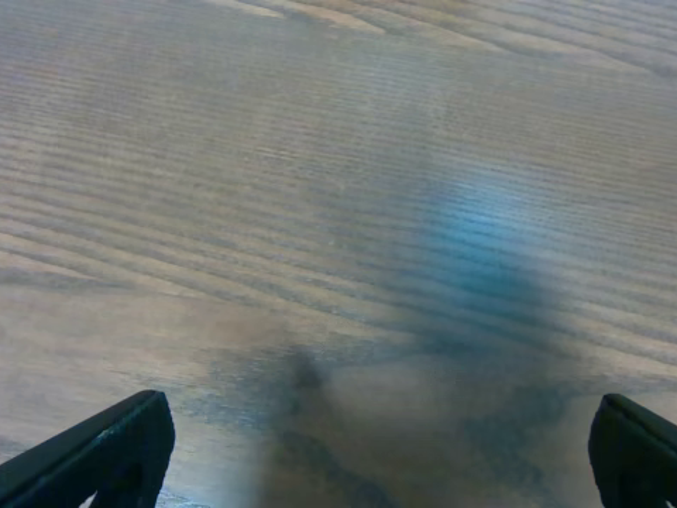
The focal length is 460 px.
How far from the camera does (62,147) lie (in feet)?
0.760

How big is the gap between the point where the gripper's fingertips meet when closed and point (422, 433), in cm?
8.2

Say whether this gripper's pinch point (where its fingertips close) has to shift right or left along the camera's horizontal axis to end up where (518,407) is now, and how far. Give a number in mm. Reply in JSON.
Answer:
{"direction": "right", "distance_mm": 61}

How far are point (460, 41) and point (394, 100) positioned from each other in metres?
0.065

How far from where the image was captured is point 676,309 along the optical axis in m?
0.185

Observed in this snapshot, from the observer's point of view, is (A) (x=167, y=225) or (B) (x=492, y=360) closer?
(B) (x=492, y=360)

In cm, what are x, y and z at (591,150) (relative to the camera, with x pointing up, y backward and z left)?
(5.4, -22.6, -13.1)

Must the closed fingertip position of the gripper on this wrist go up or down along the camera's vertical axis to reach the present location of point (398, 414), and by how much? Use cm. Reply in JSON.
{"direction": "down", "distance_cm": 2.6}

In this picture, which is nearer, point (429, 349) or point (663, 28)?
point (429, 349)

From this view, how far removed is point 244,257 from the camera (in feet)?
0.662

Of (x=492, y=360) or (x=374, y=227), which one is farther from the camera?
(x=374, y=227)

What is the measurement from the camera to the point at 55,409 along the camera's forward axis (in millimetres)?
174

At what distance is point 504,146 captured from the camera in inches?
8.98

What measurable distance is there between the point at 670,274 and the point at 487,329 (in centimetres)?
9.1

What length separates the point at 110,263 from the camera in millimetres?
202

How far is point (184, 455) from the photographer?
0.166 meters

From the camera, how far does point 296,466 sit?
0.163 meters

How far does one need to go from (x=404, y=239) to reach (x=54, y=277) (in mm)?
148

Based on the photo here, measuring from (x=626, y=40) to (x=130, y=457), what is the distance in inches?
12.88

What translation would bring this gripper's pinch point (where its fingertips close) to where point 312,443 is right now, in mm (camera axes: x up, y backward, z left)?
(-34, -71, 16)

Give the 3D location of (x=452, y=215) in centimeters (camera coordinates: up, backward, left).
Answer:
(1.8, -20.9, -5.3)

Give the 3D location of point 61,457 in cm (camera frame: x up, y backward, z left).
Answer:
(-2.9, -6.9, 4.0)

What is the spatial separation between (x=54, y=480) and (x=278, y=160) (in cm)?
17.8

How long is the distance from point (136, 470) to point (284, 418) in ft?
0.288

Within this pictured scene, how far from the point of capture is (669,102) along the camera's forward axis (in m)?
0.241

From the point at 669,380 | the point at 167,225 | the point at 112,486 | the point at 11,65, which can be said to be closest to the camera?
the point at 112,486

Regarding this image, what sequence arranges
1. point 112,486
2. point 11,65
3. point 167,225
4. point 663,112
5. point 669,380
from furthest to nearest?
1. point 11,65
2. point 663,112
3. point 167,225
4. point 669,380
5. point 112,486
